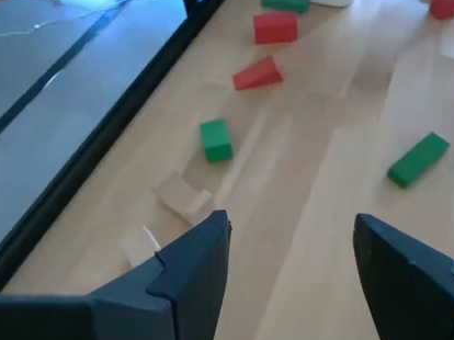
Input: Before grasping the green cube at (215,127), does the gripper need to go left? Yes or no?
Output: yes
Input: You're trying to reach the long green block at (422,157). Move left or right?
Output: right
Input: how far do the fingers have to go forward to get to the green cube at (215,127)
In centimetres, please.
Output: 31.5 cm
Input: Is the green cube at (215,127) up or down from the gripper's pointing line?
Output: down
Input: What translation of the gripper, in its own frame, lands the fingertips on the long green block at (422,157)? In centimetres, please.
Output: right: 16.4 cm, down: 6.4 cm, forward: 26.9 cm
